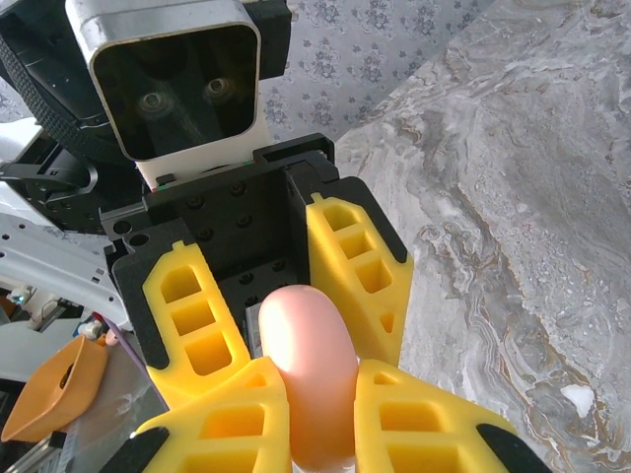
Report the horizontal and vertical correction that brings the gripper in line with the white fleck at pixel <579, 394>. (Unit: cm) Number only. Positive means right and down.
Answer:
[18.5, 14.4]
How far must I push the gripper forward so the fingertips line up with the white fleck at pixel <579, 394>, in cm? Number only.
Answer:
12.6
